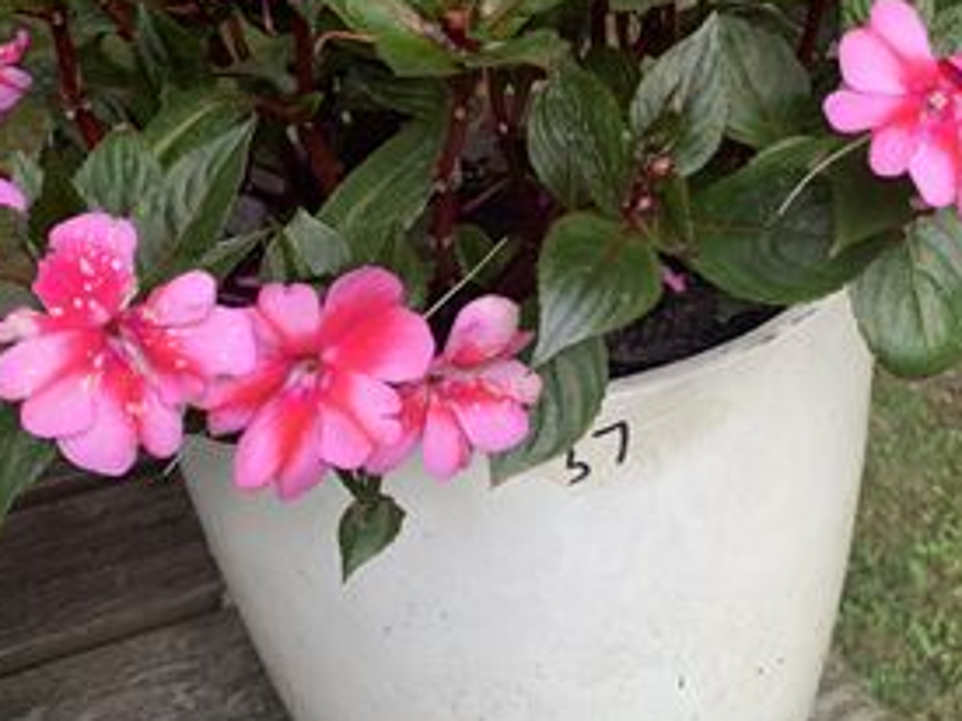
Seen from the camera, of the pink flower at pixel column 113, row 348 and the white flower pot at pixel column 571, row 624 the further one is the white flower pot.
